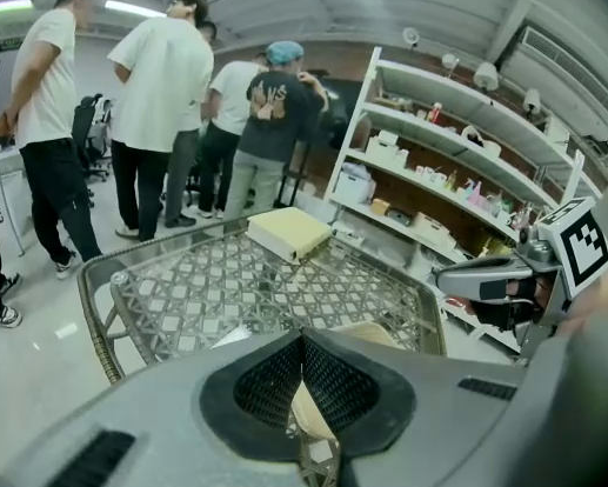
How far does the camera sit from the spot at [449, 337] (cm)?
130
Which sits further from the lens, the spot at [169, 112] or the spot at [220, 329]?
spot at [169, 112]
which is nearer, the spot at [359, 204] or the spot at [189, 233]
spot at [189, 233]
400cm: is the spot at [201, 215] farther than that from the camera? (yes/no)
No.
At what distance from the camera does the spot at [342, 225] appear (cm)?
166
